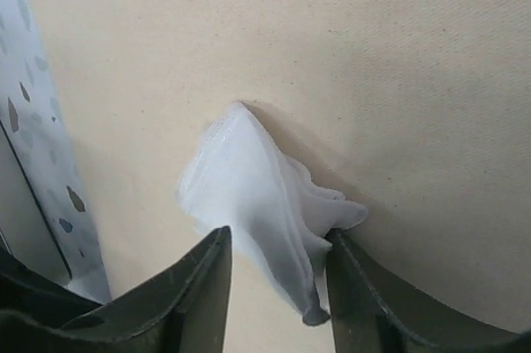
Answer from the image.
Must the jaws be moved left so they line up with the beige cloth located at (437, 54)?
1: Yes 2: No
2: No
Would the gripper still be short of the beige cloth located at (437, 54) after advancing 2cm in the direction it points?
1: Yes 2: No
2: No
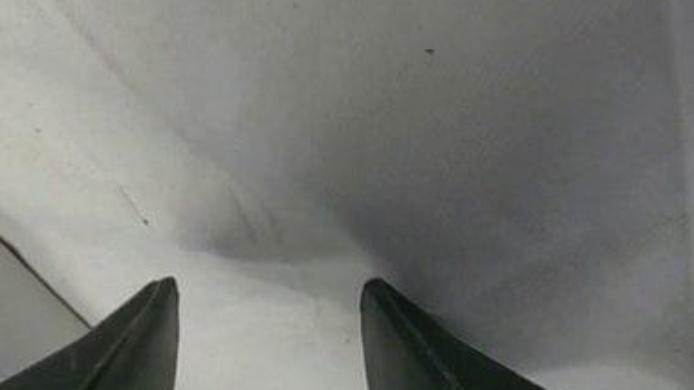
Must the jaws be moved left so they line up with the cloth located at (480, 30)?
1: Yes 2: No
2: No
